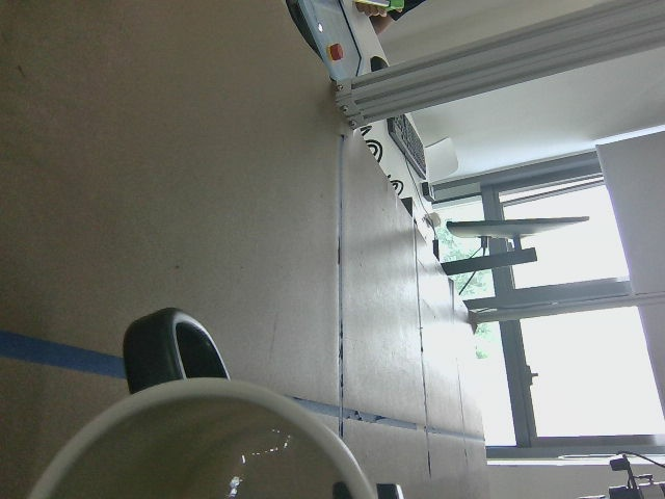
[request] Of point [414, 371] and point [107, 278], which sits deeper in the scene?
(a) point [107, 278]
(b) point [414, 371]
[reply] b
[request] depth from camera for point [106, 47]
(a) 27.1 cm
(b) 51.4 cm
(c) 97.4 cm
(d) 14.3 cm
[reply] a
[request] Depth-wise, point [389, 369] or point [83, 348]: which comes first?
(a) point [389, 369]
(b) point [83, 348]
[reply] b
